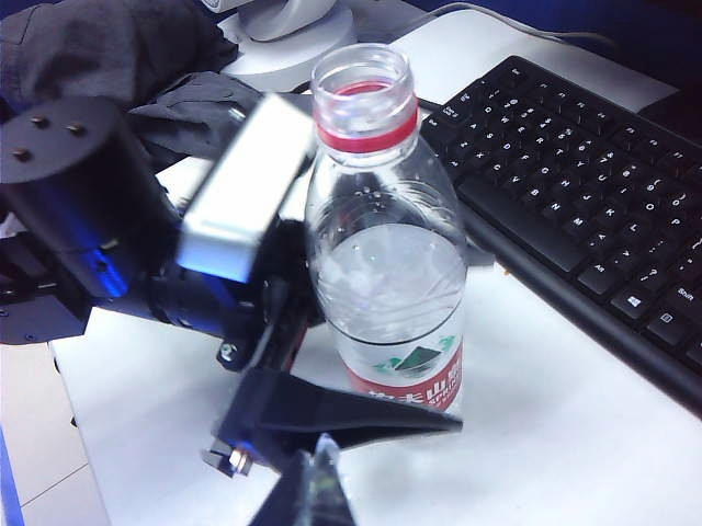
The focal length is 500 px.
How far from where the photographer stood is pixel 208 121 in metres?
0.47

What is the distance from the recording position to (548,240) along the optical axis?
338 millimetres

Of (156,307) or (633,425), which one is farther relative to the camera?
(633,425)

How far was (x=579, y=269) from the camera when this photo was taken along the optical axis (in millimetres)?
323

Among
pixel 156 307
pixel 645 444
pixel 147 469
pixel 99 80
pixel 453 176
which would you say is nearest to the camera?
pixel 156 307

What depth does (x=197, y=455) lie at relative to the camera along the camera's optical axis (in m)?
0.32

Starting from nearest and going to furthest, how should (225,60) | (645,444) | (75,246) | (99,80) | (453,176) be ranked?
(75,246), (645,444), (453,176), (99,80), (225,60)

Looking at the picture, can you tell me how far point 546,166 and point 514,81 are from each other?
10.2cm

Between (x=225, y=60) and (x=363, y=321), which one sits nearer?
(x=363, y=321)

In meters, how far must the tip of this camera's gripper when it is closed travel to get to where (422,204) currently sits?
0.09

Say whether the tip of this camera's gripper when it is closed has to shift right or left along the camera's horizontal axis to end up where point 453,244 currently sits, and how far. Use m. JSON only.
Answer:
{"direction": "right", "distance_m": 0.043}

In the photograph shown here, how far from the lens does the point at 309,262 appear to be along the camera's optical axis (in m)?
0.19

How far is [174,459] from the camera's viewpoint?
32.1cm

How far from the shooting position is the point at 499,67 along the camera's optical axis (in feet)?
1.47

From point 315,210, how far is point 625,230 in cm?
24.2

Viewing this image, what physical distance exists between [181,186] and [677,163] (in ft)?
1.34

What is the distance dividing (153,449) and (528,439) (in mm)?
236

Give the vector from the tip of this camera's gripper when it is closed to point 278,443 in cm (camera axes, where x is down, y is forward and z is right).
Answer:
(3.0, 8.9, -2.0)

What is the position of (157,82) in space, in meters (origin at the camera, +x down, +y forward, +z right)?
(-0.180, 0.504, -0.201)

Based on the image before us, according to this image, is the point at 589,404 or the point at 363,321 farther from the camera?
the point at 589,404

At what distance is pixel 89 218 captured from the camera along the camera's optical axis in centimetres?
20.3

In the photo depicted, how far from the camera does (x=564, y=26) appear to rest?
51.9 cm

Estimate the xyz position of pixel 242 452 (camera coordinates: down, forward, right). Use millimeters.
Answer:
(71, 186, -43)

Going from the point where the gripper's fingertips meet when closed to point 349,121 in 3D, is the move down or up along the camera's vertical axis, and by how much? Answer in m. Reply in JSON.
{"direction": "up", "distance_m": 0.077}

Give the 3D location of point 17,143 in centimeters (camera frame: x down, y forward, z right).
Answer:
(-4.8, 20.1, -13.7)

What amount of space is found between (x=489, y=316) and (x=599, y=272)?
73 mm

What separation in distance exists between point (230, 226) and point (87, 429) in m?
0.28
